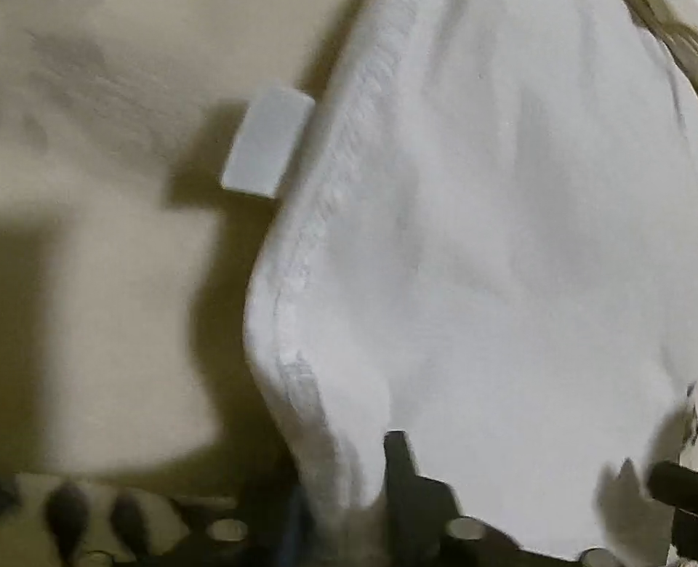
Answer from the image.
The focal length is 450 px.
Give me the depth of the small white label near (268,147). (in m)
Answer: 0.080 metres from the camera.
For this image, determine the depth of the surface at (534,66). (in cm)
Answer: 10.5 centimetres.
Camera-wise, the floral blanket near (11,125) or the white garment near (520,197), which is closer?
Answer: the floral blanket
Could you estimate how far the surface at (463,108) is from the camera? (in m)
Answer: Its depth is about 0.097 metres.
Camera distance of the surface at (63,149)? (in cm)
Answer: Roughly 7.2 centimetres from the viewpoint.
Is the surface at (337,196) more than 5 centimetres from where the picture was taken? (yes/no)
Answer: Yes
